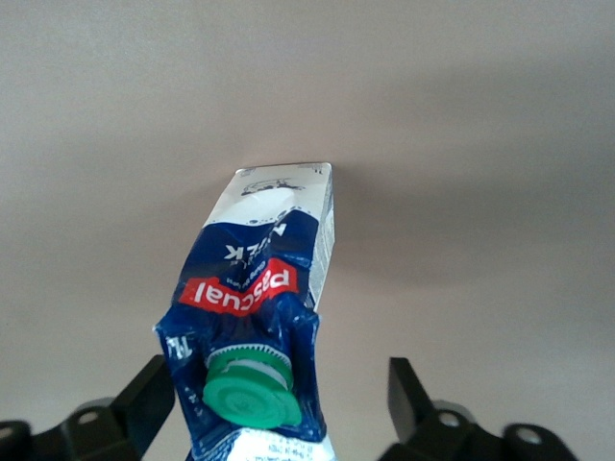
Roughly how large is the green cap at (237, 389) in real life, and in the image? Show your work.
Physical size ≈ 3.0 cm
Edge pixels: (204, 395), (292, 381)
Size in the image = √((292 − 204)² + (395 − 381)²) = 89 px
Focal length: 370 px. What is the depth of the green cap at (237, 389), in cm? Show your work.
Depth = focal length × physical size ÷ size in the image = 370 × 3.0 ÷ 89 = 12.5 cm
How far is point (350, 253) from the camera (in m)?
0.319
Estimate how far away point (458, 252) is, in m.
0.312
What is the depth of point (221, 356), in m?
0.126
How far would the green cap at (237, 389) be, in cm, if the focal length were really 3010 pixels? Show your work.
Depth = focal length × physical size ÷ size in the image = 3010 × 3.0 ÷ 89 = 101.5 cm
